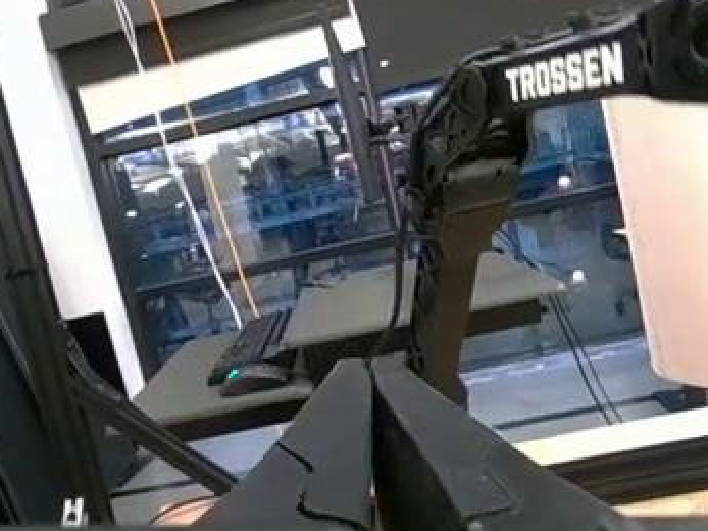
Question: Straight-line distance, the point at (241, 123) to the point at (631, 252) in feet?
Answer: about 10.7ft

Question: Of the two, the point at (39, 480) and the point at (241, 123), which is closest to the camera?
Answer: the point at (39, 480)

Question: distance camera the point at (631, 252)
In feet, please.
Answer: about 1.7ft

